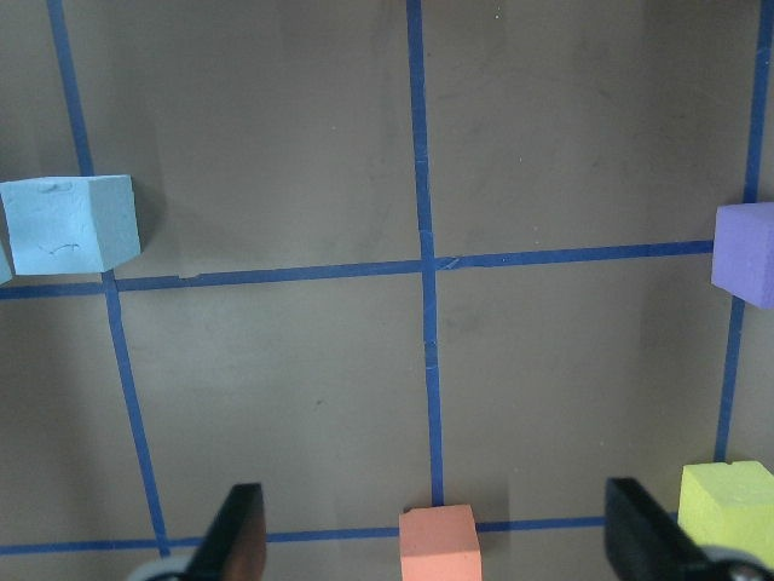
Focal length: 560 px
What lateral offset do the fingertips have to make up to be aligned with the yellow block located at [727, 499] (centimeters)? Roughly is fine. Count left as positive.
-24
